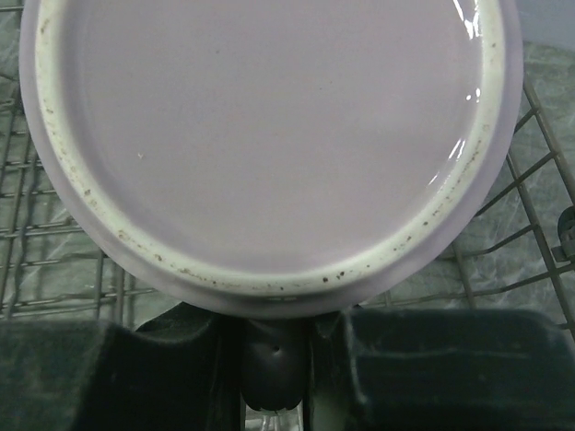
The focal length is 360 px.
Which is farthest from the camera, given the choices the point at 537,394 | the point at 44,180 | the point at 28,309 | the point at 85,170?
the point at 44,180

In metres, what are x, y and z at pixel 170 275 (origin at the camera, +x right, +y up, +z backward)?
(-0.022, -0.012, -0.070)

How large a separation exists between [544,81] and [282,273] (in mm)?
367

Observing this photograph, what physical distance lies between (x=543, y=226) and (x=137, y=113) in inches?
11.84

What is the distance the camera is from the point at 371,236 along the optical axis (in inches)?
2.78

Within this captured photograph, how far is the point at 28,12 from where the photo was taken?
69mm

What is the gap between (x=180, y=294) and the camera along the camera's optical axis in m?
0.073

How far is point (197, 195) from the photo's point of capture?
72 mm

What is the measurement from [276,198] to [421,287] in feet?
0.701

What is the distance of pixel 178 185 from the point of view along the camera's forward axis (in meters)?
0.072

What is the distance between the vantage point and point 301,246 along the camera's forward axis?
2.78 inches

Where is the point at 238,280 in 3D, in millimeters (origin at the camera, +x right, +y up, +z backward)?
(-9, -12, -68)

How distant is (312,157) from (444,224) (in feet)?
0.095

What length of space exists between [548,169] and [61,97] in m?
0.336

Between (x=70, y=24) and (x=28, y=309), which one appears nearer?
(x=70, y=24)

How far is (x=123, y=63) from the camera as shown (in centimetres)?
7.2

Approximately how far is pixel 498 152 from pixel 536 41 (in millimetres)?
359

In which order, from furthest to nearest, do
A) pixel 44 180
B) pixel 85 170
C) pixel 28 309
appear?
1. pixel 44 180
2. pixel 28 309
3. pixel 85 170

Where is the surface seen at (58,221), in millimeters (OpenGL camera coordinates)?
(-177, -5, -281)

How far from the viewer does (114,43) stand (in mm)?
71

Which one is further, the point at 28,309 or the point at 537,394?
the point at 28,309

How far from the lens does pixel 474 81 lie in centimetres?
7.1

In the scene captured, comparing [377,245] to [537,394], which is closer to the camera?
[537,394]
